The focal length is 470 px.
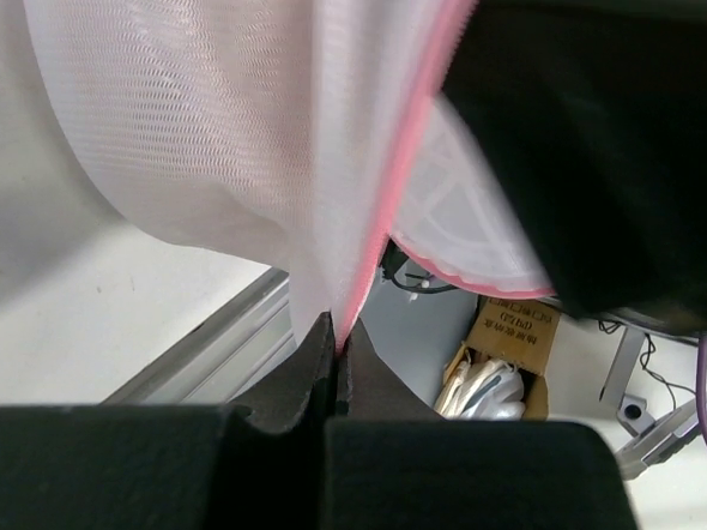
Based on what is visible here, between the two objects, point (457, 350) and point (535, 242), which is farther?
point (457, 350)

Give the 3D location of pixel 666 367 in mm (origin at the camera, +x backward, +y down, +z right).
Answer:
(-769, 172, 526)

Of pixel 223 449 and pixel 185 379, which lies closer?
pixel 223 449

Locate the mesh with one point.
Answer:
(207, 120)

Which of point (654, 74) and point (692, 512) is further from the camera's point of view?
point (692, 512)

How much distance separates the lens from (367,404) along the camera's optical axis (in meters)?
0.079

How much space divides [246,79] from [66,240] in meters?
0.095

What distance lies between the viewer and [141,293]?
0.685ft

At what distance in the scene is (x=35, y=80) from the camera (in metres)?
0.149

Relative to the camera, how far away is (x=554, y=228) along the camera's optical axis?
0.097 meters

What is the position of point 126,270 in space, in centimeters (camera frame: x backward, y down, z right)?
(-19.9, 0.2, -9.6)

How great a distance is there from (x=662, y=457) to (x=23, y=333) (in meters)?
0.705

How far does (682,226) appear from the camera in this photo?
0.082 metres

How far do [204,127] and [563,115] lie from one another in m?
0.096

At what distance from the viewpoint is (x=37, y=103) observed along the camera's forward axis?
15.1 cm

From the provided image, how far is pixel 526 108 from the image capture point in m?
0.091

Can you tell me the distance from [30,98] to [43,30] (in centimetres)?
2.6

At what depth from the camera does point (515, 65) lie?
0.289 ft
